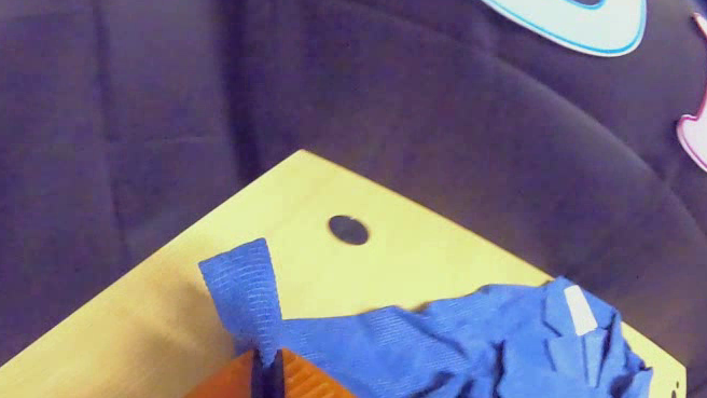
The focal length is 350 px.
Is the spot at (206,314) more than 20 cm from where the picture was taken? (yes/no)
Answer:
yes
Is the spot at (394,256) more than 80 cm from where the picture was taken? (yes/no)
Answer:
no
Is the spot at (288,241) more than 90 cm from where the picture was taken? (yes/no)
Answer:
no
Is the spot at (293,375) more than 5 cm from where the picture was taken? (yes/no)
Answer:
yes
